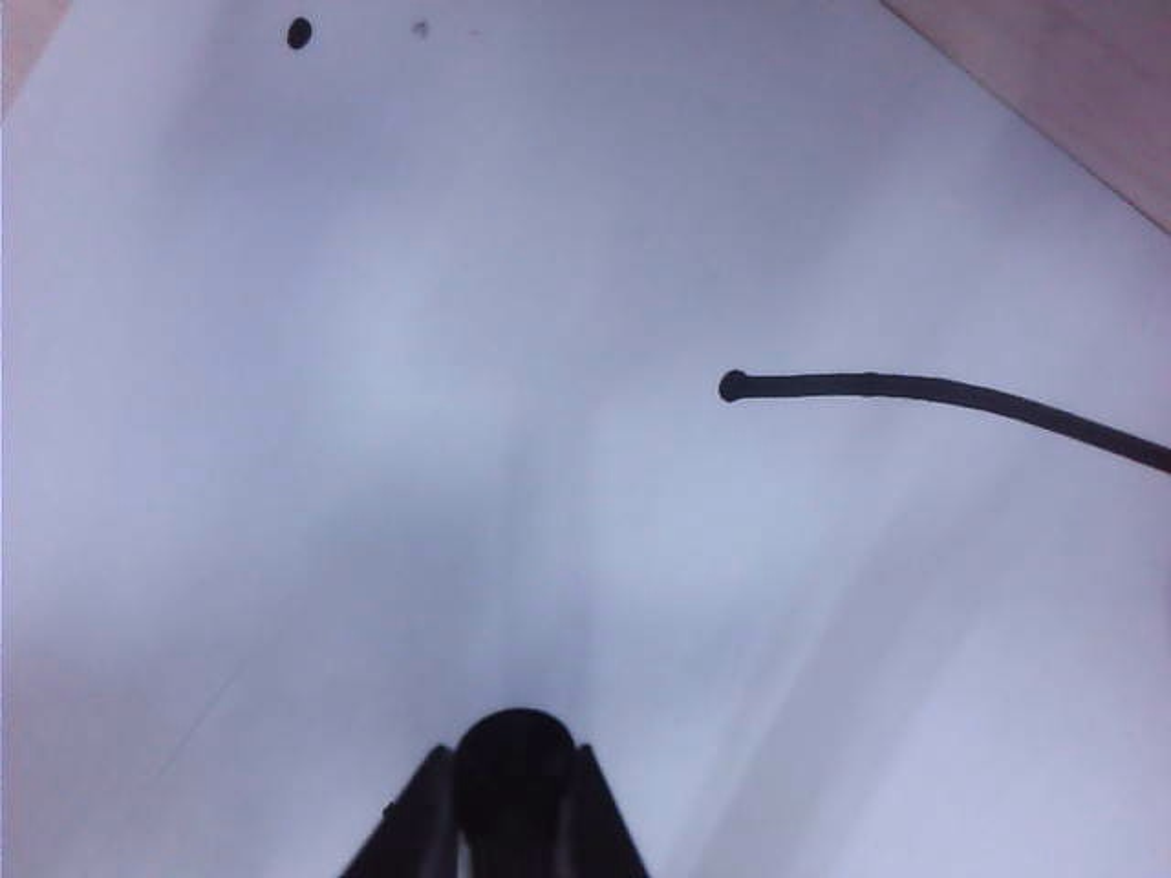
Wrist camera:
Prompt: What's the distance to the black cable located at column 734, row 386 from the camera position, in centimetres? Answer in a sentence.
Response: The camera is separated from the black cable located at column 734, row 386 by 15.0cm.

